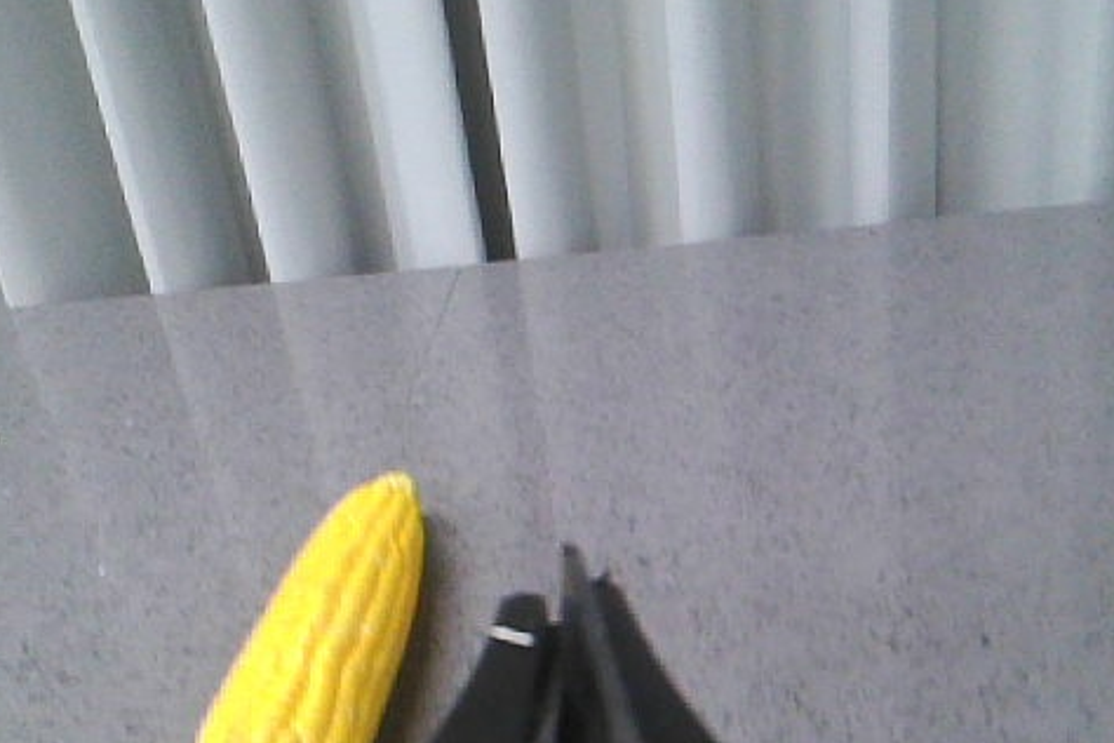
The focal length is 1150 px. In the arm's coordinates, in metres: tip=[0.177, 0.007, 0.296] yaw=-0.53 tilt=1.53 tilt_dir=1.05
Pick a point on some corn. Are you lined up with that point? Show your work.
Corn: pixel (316, 661)
Going straight down, the gripper lands: below the image
Gap right in the image: about -0.096 m
Gap up in the image: about 0.187 m
Image right, in the arm's axes = (cos(yaw), sin(yaw)) = (cos(-0.53), sin(-0.53)) = (0.863, -0.506)
Image up, in the arm's axes = (-sin(yaw), cos(yaw)) = (0.506, 0.863)
Move = gap right * image right + gap up * image up = -0.096 * (0.863, -0.506) + 0.187 * (0.506, 0.863) = (0.012, 0.210) m
New position = tip + move = (0.177, 0.007) + (0.012, 0.210) = (0.189, 0.217) m
Length of the move = sqrt(0.012^2 + 0.210^2) = 0.210 m
Lined up (within 0.02 m)? 0.210 >= 0.02, so no
